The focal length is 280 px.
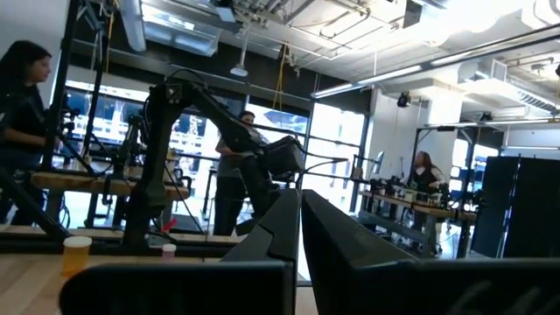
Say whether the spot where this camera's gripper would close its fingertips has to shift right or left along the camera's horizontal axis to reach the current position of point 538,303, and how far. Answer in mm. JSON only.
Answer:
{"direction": "right", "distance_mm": 24}

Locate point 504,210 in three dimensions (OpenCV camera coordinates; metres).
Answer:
(3.323, 0.773, 4.121)

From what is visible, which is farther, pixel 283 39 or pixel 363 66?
pixel 363 66

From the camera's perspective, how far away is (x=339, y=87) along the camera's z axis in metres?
5.017

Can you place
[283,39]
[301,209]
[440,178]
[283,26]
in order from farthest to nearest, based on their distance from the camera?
[283,39]
[283,26]
[440,178]
[301,209]

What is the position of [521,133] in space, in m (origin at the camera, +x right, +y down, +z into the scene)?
(4.194, -0.416, 4.828)

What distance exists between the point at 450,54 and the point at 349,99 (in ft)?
6.108

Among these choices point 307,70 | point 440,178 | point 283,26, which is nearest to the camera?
point 440,178

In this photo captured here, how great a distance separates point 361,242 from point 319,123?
511.4cm

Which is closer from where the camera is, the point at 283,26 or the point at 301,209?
the point at 301,209

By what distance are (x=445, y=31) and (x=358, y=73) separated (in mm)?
1903

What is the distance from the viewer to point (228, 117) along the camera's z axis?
1.982 ft

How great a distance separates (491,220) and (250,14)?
447.4 cm

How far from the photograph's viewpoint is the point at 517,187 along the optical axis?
418.1cm

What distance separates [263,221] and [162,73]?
195.12 inches

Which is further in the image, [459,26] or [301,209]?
[459,26]

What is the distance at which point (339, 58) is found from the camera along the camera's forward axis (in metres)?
4.427

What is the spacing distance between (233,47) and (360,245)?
5103 millimetres

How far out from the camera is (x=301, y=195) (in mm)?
99

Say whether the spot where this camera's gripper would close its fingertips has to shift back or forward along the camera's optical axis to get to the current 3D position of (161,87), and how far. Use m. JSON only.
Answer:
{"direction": "forward", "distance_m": 0.557}

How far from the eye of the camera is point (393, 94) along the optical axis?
16.223 feet

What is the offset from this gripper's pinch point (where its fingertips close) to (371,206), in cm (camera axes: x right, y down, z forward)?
(127.2, 64.4, 377.9)

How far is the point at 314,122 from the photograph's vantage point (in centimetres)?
508.4

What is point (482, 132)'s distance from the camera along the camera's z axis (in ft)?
16.129

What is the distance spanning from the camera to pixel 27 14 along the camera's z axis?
2.859 m

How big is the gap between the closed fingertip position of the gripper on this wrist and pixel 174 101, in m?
0.644

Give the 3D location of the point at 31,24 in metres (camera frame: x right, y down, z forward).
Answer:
(-2.510, -1.356, 2.879)
